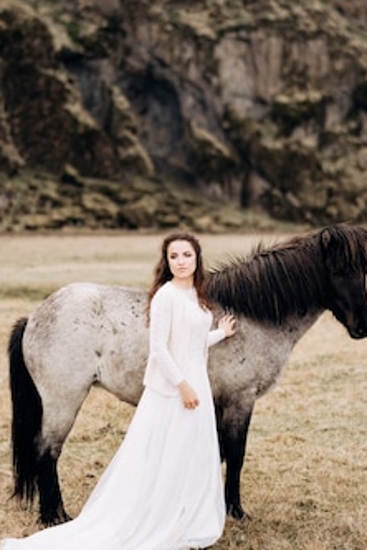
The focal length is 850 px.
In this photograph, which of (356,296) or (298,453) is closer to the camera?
(356,296)

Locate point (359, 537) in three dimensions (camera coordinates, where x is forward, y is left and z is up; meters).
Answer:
(7.34, -1.48, -2.19)

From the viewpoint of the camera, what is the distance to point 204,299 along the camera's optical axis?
719 centimetres

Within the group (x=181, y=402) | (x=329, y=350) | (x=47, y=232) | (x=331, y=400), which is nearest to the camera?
(x=181, y=402)

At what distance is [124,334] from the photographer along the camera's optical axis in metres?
7.75

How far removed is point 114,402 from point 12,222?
66.6 m

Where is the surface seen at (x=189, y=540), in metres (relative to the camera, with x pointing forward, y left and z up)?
(6.92, -0.05, -2.09)

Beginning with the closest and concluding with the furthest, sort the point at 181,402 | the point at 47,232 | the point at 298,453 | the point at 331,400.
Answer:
the point at 181,402 < the point at 298,453 < the point at 331,400 < the point at 47,232

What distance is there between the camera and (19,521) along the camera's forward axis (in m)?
7.83

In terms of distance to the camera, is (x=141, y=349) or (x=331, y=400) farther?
(x=331, y=400)

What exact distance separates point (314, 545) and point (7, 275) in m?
25.4

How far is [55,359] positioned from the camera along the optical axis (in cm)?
766

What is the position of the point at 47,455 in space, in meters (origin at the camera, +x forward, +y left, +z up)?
(7.82, 1.22, -1.61)

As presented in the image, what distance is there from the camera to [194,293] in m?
7.17

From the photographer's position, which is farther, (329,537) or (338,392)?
(338,392)

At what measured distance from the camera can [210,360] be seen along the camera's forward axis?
312 inches

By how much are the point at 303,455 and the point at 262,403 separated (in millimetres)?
2723

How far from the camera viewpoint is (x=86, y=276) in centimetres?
3131

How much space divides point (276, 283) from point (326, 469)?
2.52 meters

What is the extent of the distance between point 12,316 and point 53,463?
1360 centimetres

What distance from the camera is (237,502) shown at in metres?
7.89

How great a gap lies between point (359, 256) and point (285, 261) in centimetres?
70

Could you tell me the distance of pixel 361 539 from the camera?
7.30 metres
